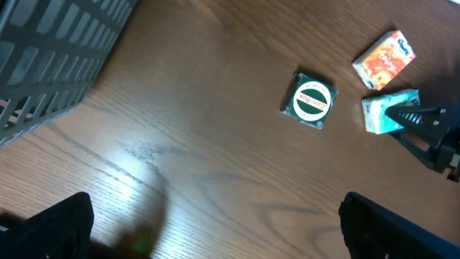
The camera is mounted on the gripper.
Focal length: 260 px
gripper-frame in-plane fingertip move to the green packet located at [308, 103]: 13.3 cm to the right, then 7.0 cm down
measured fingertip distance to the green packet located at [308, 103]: 30.4 cm
